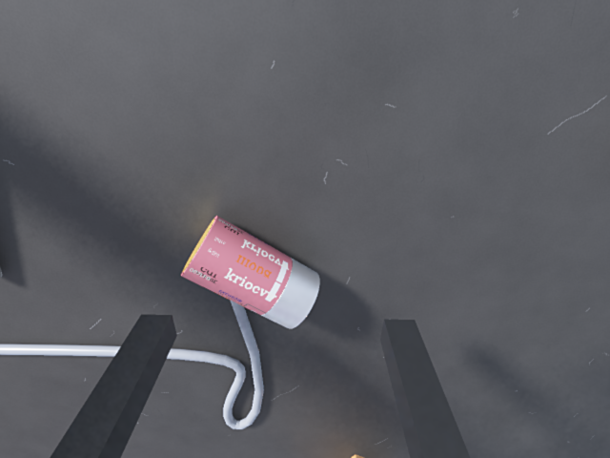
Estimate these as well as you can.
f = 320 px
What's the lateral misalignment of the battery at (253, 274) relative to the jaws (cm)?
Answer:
left by 1.3 centimetres
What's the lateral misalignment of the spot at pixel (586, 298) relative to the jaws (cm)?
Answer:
right by 18.7 centimetres
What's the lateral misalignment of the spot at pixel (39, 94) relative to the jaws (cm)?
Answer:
left by 10.2 centimetres
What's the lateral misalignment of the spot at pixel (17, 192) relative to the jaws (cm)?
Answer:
left by 13.0 centimetres
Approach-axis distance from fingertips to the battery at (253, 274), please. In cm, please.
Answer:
1.9 centimetres
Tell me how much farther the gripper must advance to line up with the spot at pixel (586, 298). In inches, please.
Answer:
2.2 inches
